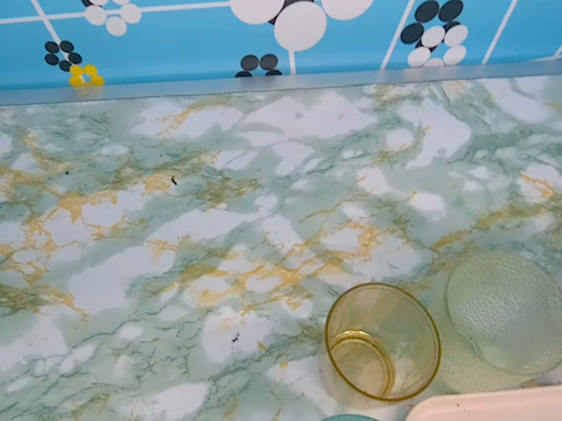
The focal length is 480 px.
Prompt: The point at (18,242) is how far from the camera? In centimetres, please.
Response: It's roughly 40.6 cm from the lens.

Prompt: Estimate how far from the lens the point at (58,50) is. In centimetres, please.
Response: It's about 49.1 cm away.

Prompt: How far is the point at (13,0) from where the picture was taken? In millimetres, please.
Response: The depth is 442 mm.

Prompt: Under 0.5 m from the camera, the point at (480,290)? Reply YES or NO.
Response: YES

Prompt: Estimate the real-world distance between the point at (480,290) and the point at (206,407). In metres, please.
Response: 0.206 m or so.

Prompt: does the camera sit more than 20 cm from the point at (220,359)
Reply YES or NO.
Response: YES

